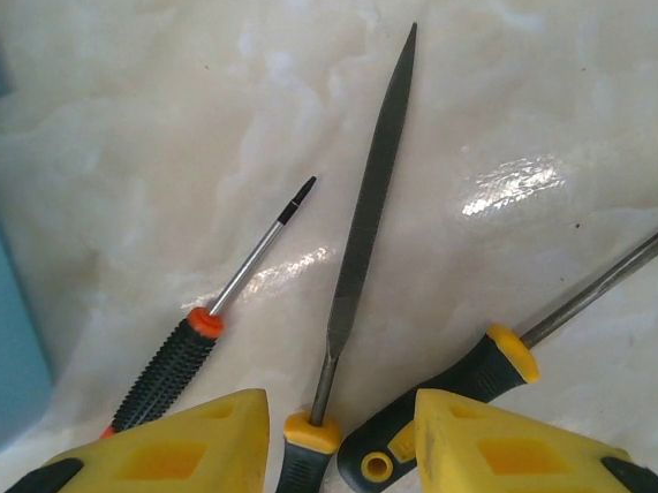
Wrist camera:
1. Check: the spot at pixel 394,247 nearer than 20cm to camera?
yes
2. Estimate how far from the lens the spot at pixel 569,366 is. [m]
about 0.125m
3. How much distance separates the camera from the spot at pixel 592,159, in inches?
about 4.7in
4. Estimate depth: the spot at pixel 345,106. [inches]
about 5.0in
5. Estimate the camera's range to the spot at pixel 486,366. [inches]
about 4.7in
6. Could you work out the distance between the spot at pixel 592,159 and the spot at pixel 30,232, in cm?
about 16.9cm
